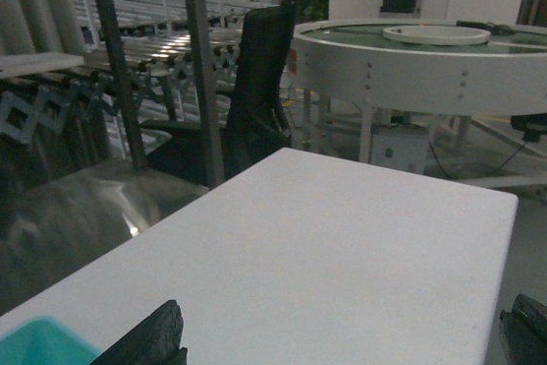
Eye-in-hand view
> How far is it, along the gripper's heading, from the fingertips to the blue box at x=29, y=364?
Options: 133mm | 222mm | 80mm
133mm
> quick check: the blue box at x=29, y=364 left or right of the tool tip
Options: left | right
left
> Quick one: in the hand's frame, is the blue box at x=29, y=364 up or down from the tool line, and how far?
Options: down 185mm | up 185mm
down 185mm
